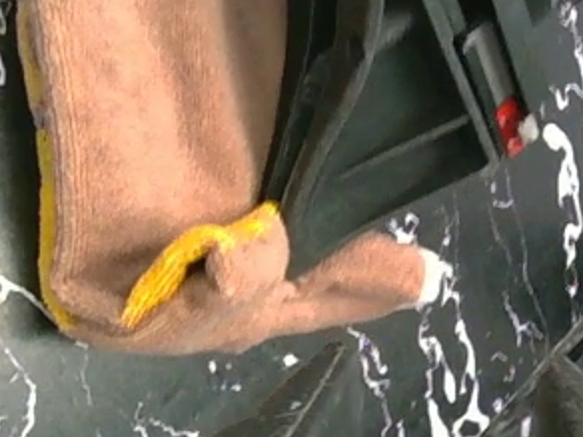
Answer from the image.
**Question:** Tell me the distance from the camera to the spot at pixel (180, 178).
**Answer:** 263 millimetres

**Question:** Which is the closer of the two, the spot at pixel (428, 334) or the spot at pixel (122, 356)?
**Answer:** The spot at pixel (122, 356)

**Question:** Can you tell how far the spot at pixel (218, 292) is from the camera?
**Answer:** 250 millimetres

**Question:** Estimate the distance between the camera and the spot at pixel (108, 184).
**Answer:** 247 millimetres

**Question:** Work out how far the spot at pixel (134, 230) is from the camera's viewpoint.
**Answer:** 254 millimetres

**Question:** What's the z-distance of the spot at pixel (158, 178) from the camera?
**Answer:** 258 millimetres

